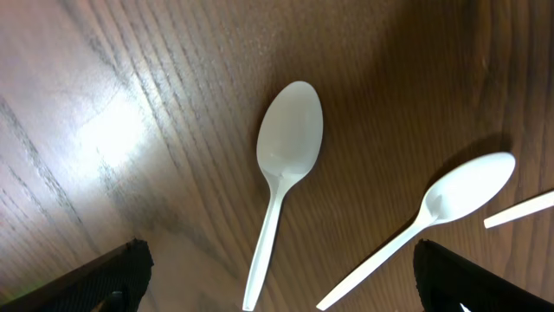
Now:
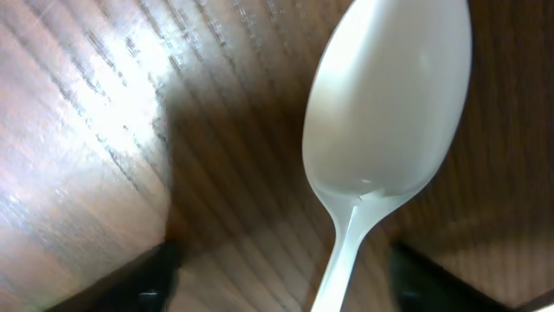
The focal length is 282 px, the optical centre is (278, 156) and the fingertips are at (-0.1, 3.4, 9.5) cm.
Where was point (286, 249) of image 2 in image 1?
[246, 207]
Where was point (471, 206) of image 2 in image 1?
[336, 190]
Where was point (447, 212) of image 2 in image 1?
[326, 193]
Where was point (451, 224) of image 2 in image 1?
[329, 200]
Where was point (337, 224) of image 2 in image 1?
[271, 189]
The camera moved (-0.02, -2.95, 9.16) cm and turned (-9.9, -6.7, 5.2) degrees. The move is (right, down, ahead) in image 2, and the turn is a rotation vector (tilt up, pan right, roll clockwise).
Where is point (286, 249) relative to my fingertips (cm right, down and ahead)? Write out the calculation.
In image 1: (246, 207)
Lens distortion: small
Without the rotation = (246, 207) rotated by (9.9, 6.7, -5.2) degrees = (282, 159)
Parallax in y = 159 - 249 = -90 px
Pixels from centre = 159 - 156 = 3 px
Depth = (focal length * move down - pixels from centre * move ahead) / parallax = (282 * (-2.95) - 3 * 9.16) / (-90) = (-831.9 - 27.48) / (-90) = -859.38 / (-90) = 9.5 cm
Right of the camera = (x - centre x) * depth / focal length = (286 - 278) * 9.5 / 282 = 0.3 cm
Down from the camera = (y - centre y) * depth / focal length = (249 - 156) * 9.5 / 282 = 3.1 cm
From the fingertips = (right, down, depth) - fingertips = (0.3, 3.1, 9.5) - (-0.1, 3.4, 9.5) = (0.4, -0.3, 0.0) cm
Between the fingers? yes
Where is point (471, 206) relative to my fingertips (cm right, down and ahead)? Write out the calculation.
In image 1: (336, 190)
Lens distortion: small
Without the rotation = (336, 190) rotated by (9.9, 6.7, -5.2) degrees = (372, 134)
Parallax in x = 372 - 471 = -99 px
Pixels from centre = 372 - 278 = 94 px
Depth = (focal length * move right - pixels from centre * move ahead) / parallax = (282 * (-0.02) - 94 * 9.16) / (-99) = (-5.64 - 861.04) / (-99) = -866.68 / (-99) = 8.8 cm
Right of the camera = (x - centre x) * depth / focal length = (471 - 278) * 8.8 / 282 = 6.0 cm
Down from the camera = (y - centre y) * depth / focal length = (206 - 156) * 8.8 / 282 = 1.6 cm
From the fingertips = (right, down, depth) - fingertips = (6.0, 1.6, 8.8) - (-0.1, 3.4, 9.5) = (6.1, -1.8, -0.7) cm
Between the fingers? no
